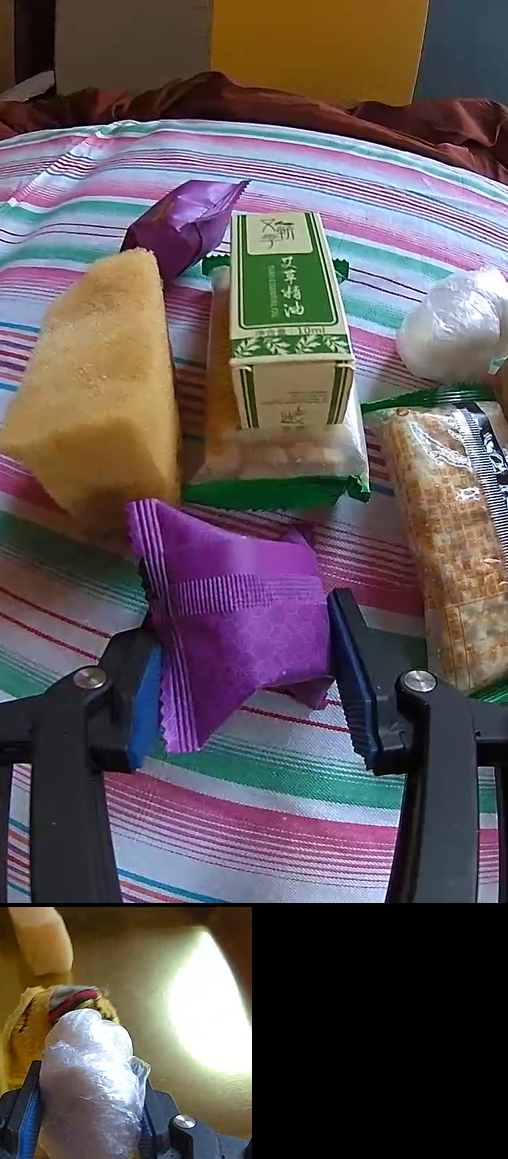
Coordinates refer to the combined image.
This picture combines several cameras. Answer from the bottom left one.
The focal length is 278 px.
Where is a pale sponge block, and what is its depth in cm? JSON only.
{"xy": [40, 934], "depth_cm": 20.1}
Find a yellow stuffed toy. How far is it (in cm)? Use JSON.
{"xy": [34, 1022], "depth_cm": 15.2}
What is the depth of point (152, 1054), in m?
0.196
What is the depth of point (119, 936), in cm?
27.2
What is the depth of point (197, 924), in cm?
29.4
